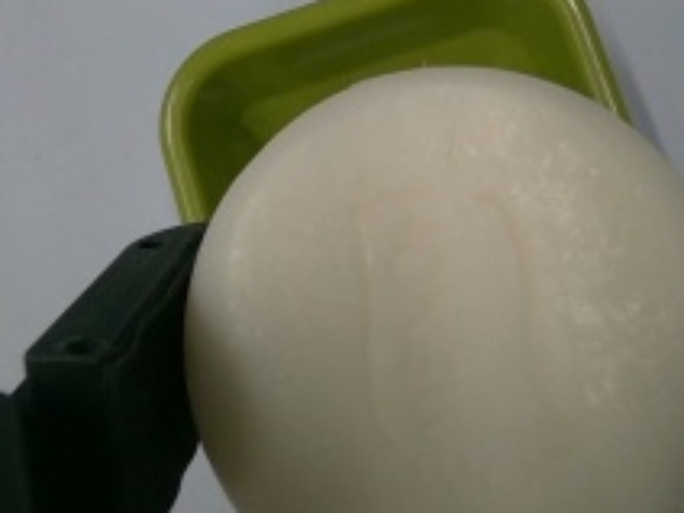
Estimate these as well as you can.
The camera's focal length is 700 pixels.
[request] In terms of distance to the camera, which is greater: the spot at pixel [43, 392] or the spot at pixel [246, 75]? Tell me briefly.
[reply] That would be the spot at pixel [246, 75].
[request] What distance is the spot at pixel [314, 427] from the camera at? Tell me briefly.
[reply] About 74 mm from the camera.
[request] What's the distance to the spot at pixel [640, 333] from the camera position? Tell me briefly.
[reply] The depth is 71 mm.
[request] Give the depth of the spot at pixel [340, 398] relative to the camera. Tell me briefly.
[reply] It's 73 mm away.
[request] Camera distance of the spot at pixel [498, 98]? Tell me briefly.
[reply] Roughly 76 mm from the viewpoint.
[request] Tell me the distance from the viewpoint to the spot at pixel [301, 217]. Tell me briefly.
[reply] Its depth is about 76 mm.
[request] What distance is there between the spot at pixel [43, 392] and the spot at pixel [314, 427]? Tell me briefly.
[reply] About 26 mm apart.
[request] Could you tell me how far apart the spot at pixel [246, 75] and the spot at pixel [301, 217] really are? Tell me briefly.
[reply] I'd say 87 mm.
